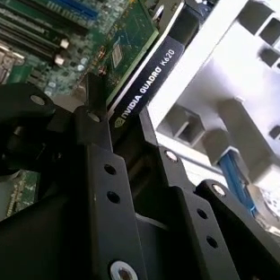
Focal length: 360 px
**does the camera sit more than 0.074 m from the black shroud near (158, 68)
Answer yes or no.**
Yes

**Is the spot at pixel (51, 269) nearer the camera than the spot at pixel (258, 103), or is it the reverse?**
spot at pixel (51, 269)

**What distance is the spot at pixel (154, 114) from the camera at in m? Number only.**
0.272

